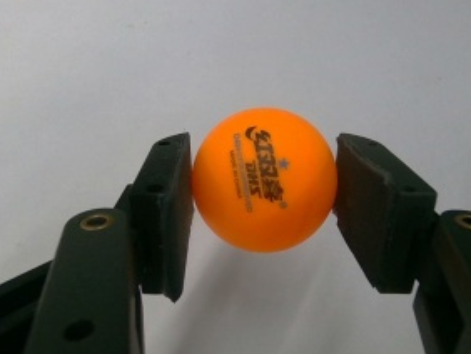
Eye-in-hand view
Operator: Looking at the picture, what's the actual width of the orange ball located at (263, 174)?
[A] 4cm
[B] 2cm
[C] 7cm
Robot: A
Operator: How far back from the lens is the orange ball located at (263, 174)?
[A] 9cm
[B] 17cm
[C] 4cm
[D] 33cm
Robot: A
